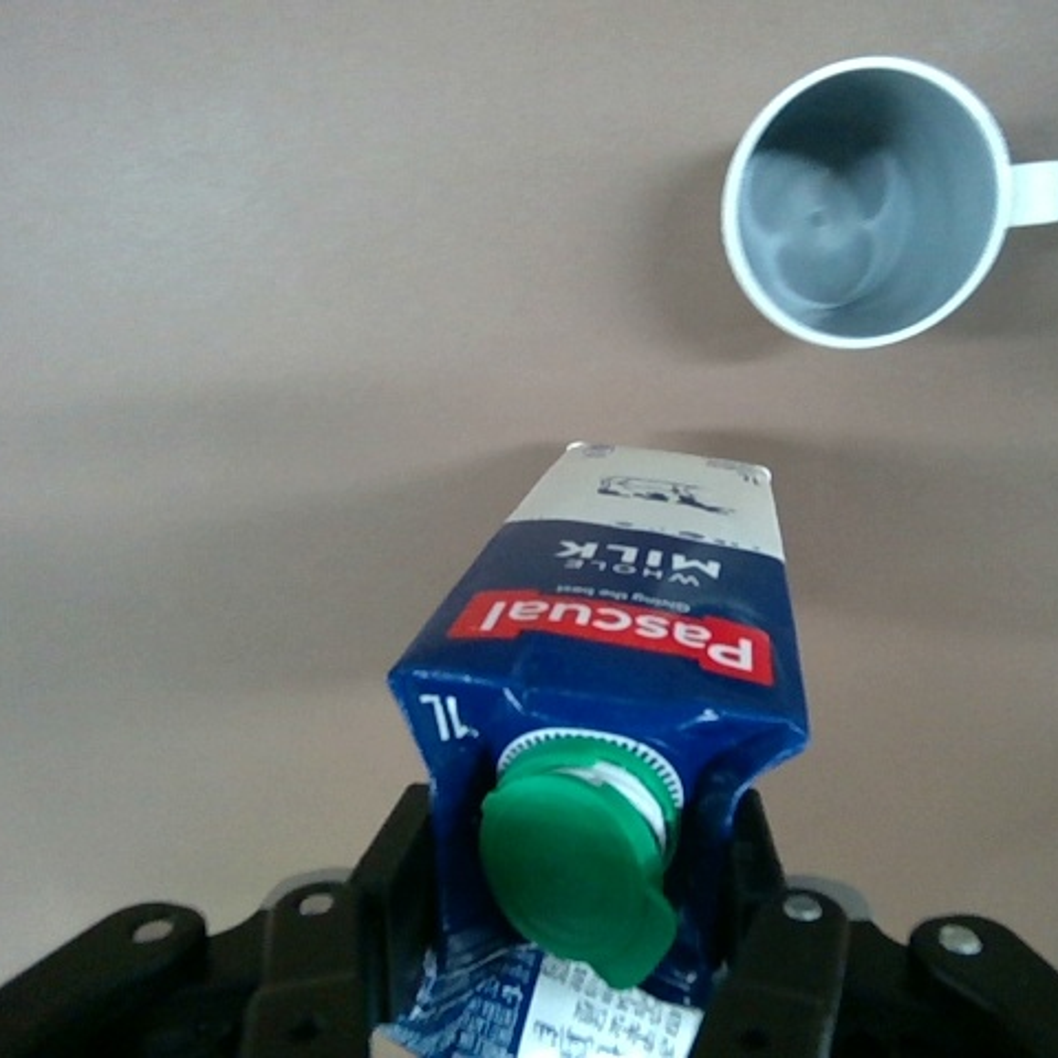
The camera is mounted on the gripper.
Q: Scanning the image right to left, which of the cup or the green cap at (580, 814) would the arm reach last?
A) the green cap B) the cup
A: A) the green cap
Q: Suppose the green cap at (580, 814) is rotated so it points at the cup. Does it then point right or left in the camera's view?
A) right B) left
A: A) right
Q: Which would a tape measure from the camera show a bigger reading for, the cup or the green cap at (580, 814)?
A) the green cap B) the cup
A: B) the cup
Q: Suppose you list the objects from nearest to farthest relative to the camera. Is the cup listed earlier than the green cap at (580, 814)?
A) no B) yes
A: A) no
